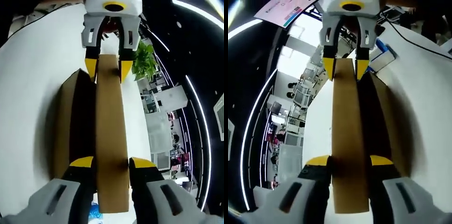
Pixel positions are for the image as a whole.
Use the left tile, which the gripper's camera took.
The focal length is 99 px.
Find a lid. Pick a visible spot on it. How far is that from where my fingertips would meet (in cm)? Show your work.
Where the fingertips would meet: pixel (116, 154), depth ≈ 12.8 cm
Lid: pixel (111, 136), depth ≈ 11.5 cm
Forward = object depth - fingertip depth = 11.5 - 12.8 = -1.3 cm
Right of the fingertips ≈ -0.8 cm
Down from the fingertips ≈ -2.9 cm
Straight-line distance = √(forward² + right² + down²) = √((-1.3)² + (-0.8)² + (-2.9)²) = 3.3 cm
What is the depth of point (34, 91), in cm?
19.8
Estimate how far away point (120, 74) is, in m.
0.165
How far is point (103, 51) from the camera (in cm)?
61.6
